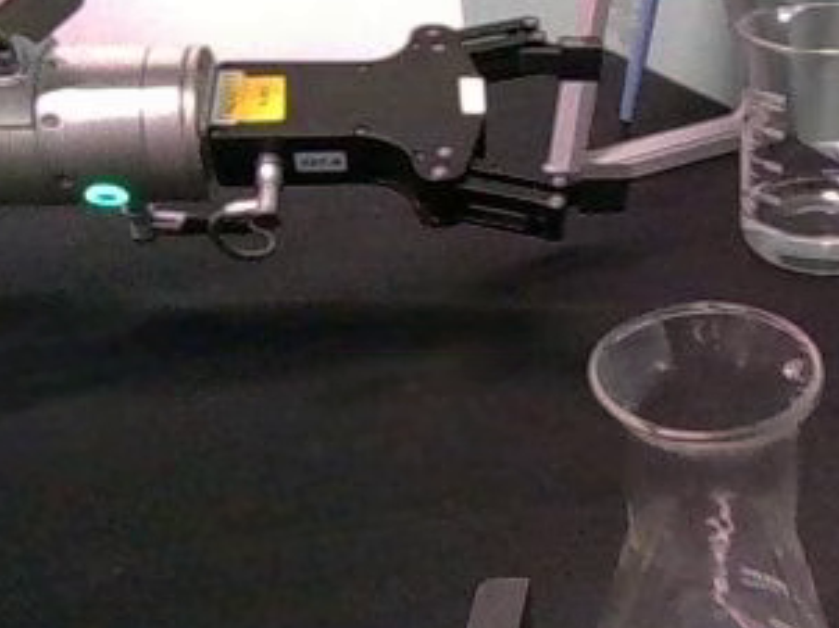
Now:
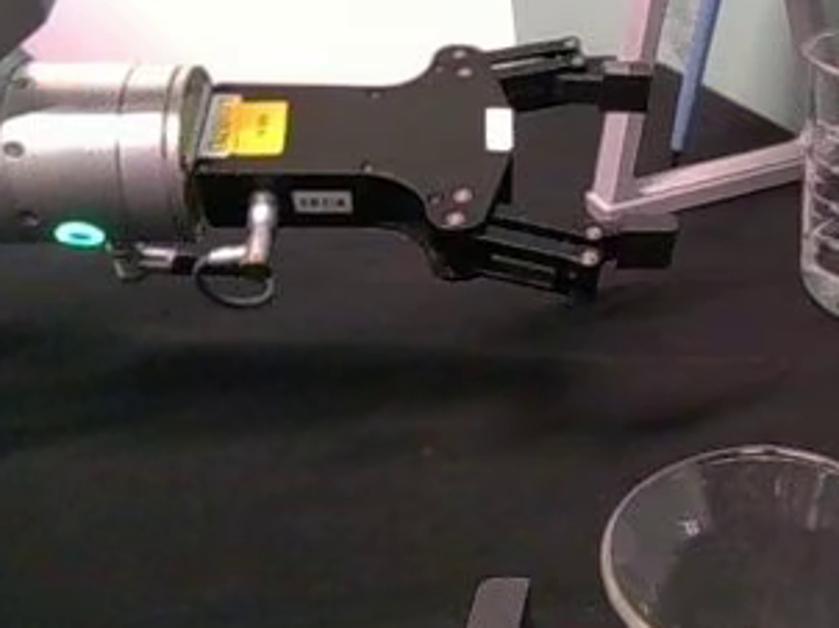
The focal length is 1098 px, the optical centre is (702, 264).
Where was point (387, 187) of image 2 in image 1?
[377, 147]
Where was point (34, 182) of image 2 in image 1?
[69, 148]
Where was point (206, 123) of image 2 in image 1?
[215, 95]
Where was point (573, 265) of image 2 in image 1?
[543, 209]
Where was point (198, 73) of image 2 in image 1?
[205, 52]
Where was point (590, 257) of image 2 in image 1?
[557, 201]
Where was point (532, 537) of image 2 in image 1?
[512, 454]
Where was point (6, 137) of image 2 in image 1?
[43, 110]
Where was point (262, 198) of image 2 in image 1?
[268, 159]
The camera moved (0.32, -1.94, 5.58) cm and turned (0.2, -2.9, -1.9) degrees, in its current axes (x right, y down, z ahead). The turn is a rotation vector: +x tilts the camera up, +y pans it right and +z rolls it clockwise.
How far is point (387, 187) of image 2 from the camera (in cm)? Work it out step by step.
Same point in image 1: (377, 147)
Lens distortion: small
With the camera's turn undone = (377, 147) rotated by (-0.2, 2.9, 1.9) degrees = (441, 143)
Disparity in x = 441 - 387 = 54 px
Pixels from centre = 441 - 702 = -261 px
Depth = (focal length * move right - pixels from centre * move ahead) / disparity = (1098 * 0.32 - (-261) * 5.58) / 54 = (351.36 - (-1456.38)) / 54 = 1807.74 / 54 = 33.5 cm
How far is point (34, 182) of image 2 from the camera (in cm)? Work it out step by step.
Same point in image 1: (69, 148)
Lens distortion: small
With the camera's turn undone = (69, 148) rotated by (-0.2, 2.9, 1.9) degrees = (145, 136)
Disparity in x = 145 - 34 = 111 px
Pixels from centre = 145 - 702 = -557 px
Depth = (focal length * move right - pixels from centre * move ahead) / disparity = (1098 * 0.32 - (-557) * 5.58) / 111 = (351.36 - (-3108.06)) / 111 = 3459.42 / 111 = 31.2 cm
